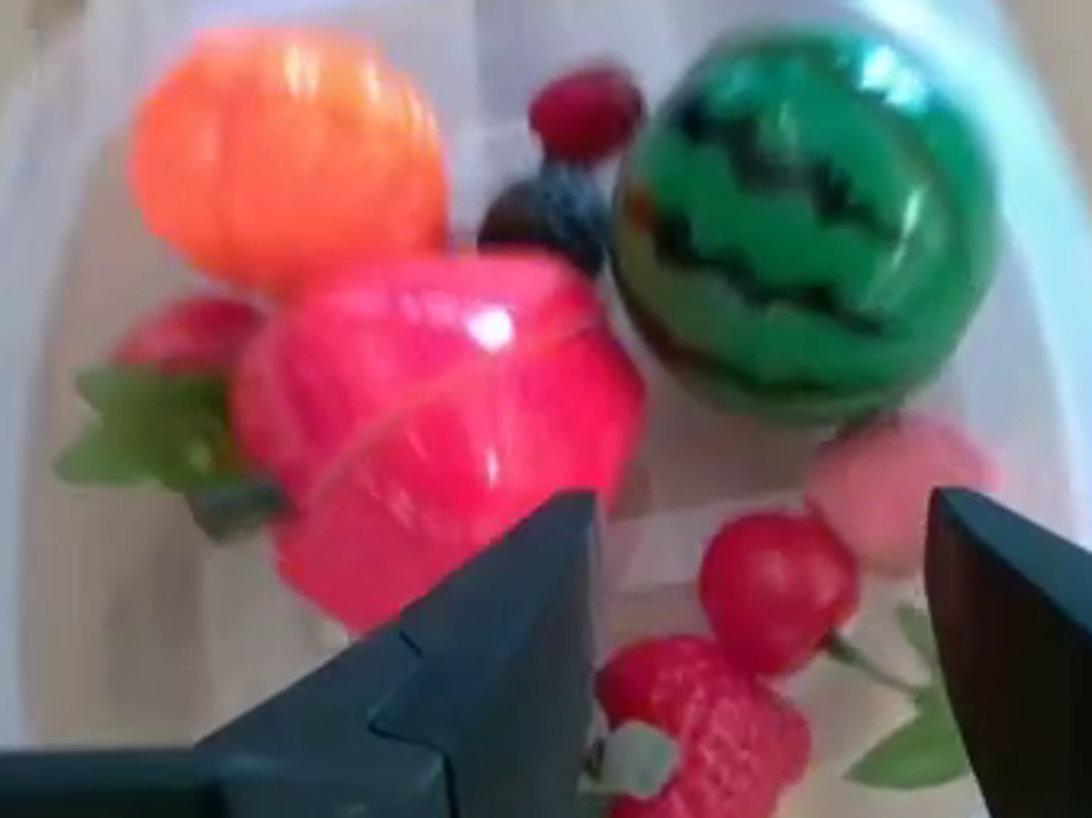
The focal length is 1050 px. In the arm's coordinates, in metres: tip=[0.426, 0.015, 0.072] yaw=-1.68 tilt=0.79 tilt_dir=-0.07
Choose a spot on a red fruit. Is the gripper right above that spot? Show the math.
Red fruit: at (433, 417)
Spot straight below the gripper: (753, 627)
Offset right in the image ≈ -0.043 m
Offset up in the image ≈ 0.021 m
Image right, in the arm's axes = (cos(yaw), sin(yaw)) = (cos(-1.68), sin(-1.68)) = (-0.109, -0.994)
Image up, in the arm's axes = (-sin(yaw), cos(yaw)) = (0.994, -0.109)
Move = offset right * image right + offset up * image up = -0.043 * (-0.109, -0.994) + 0.021 * (0.994, -0.109) = (0.026, 0.040) m
Goal = tip + move = (0.426, 0.015) + (0.026, 0.040) = (0.452, 0.055) m
Distance to move = sqrt(0.026^2 + 0.040^2) = 0.048 m
Lined up (within 0.02 m)? 0.048 >= 0.02, so no
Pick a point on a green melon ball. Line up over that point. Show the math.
Green melon ball: at (803, 223)
Spot straight below the gripper: (753, 627)
Offset right in the image ≈ 0.007 m
Offset up in the image ≈ 0.045 m
Image right, in the arm's axes = (cos(yaw), sin(yaw)) = (cos(-1.68), sin(-1.68)) = (-0.109, -0.994)
Image up, in the arm's axes = (-sin(yaw), cos(yaw)) = (0.994, -0.109)
Move = offset right * image right + offset up * image up = 0.007 * (-0.109, -0.994) + 0.045 * (0.994, -0.109) = (0.044, -0.012) m
Goal = tip + move = (0.426, 0.015) + (0.044, -0.012) = (0.470, 0.003) m
Distance to move = sqrt(0.044^2 + (-0.012)^2) = 0.046 m
Lined up before the move (within 0.02 m)? 0.046 >= 0.02, so no
